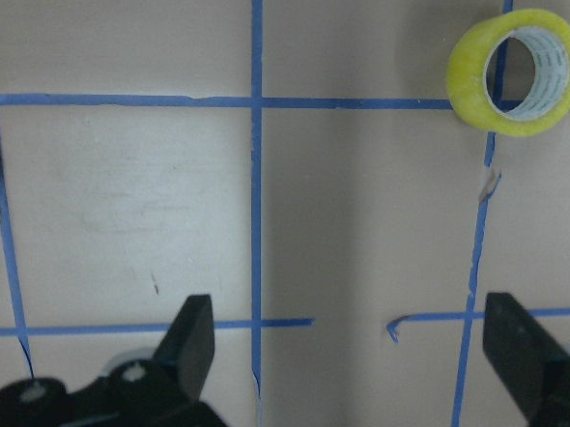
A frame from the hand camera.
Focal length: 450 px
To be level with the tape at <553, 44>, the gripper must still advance 28 cm.
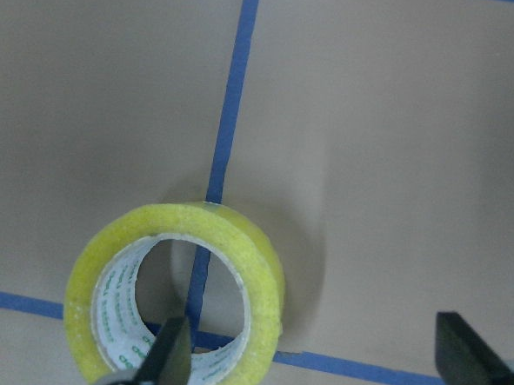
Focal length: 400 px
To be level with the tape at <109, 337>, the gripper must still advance 5 cm.
